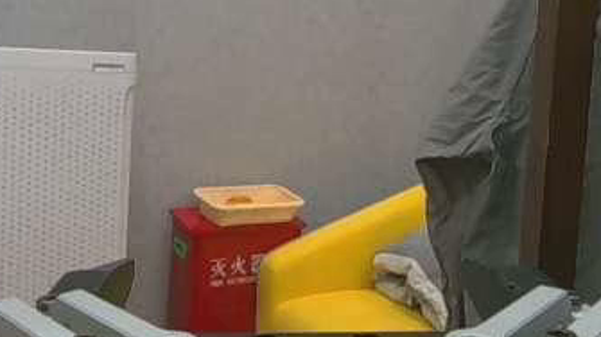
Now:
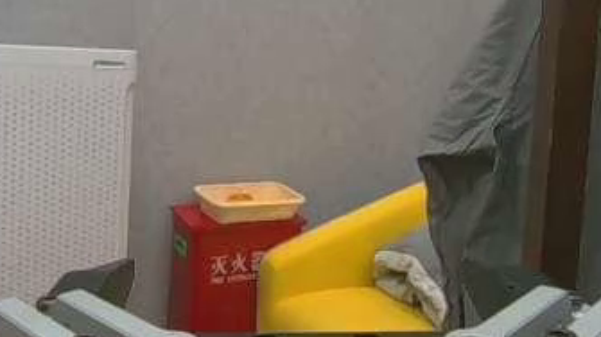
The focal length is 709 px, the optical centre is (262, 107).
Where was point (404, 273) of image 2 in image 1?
[404, 275]
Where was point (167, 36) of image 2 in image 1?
[167, 39]
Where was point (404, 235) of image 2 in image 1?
[403, 238]
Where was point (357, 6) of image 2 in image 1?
[357, 8]
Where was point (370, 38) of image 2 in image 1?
[369, 40]
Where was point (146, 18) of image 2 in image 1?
[145, 21]
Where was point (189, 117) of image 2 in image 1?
[188, 119]
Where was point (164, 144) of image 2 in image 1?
[163, 146]
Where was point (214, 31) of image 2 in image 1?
[213, 33]
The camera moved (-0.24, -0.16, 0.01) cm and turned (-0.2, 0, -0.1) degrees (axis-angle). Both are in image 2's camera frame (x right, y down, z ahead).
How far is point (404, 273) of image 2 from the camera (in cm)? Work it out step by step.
Match in image 1: (404, 275)
Lens distortion: small
Corrected for the turn = (404, 275) rotated by (0.2, 0, 0.1) degrees = (404, 273)
Parallax in x = 404 - 404 = 0 px, too small to triangulate
Depth by eye ~ 187.3 cm
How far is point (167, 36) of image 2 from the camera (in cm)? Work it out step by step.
Match in image 1: (167, 39)
Lens distortion: small
Corrected for the turn = (167, 39) rotated by (0.2, 0, 0.1) degrees = (167, 36)
Parallax in x = 167 - 167 = 0 px, too small to triangulate
Depth by eye ~ 205.6 cm
